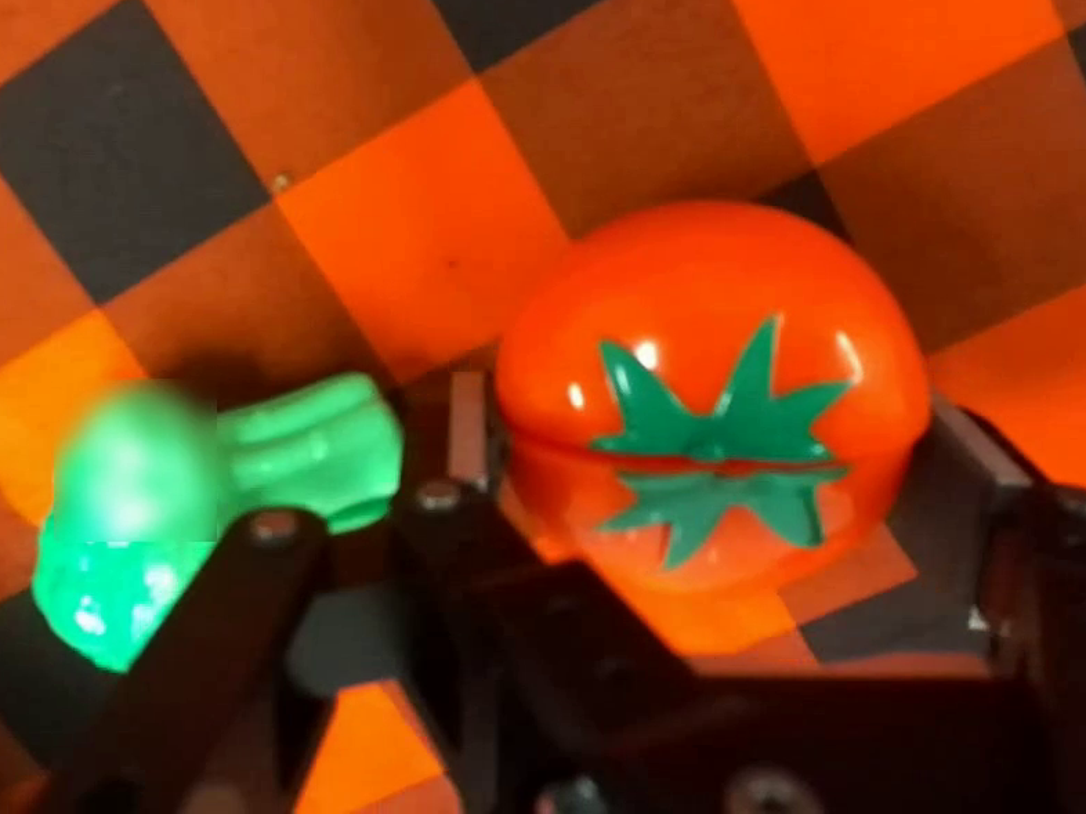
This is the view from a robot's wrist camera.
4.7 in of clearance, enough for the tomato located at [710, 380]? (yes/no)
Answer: Yes.
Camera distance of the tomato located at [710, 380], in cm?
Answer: Around 13.9 cm.
